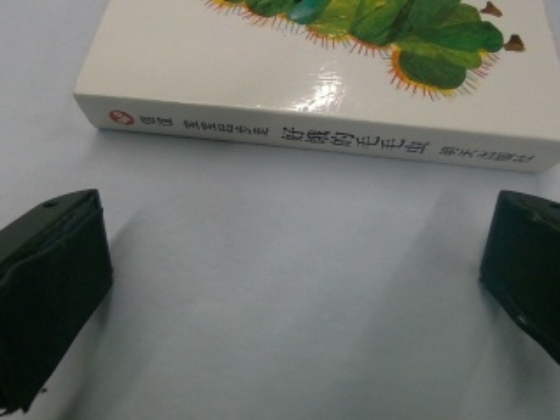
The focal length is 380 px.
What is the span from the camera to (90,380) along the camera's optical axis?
8.6 centimetres

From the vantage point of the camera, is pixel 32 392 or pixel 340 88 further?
pixel 340 88

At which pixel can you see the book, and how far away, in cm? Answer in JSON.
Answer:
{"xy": [321, 79], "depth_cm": 10.6}

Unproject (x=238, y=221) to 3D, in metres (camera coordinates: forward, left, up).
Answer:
(0.104, 0.011, -0.003)

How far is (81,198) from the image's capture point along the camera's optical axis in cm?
7.8

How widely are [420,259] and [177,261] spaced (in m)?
0.064

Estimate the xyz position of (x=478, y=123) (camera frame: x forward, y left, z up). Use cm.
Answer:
(10.3, -5.3, 2.3)

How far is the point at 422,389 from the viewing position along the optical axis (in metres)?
0.087

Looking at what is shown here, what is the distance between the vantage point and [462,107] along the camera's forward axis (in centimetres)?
10.5

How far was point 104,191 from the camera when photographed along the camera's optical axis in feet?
0.350

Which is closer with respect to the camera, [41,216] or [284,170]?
[41,216]

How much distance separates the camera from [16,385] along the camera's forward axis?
5.9cm

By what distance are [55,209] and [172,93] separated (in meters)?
0.045

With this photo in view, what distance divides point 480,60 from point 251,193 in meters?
0.078

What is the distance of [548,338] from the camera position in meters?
0.074

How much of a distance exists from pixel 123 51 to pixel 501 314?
123mm

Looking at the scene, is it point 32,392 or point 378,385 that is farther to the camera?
point 378,385

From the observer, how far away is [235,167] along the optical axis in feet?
0.365
